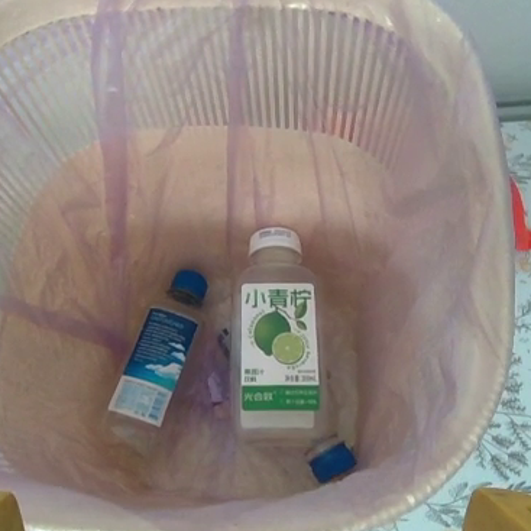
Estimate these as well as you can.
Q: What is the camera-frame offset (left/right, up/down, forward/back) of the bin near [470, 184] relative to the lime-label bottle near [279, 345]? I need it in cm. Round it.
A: right by 6cm, then up by 7cm, then back by 17cm
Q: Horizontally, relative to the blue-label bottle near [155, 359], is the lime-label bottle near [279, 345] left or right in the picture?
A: right
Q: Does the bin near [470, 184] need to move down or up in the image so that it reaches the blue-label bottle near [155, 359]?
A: down
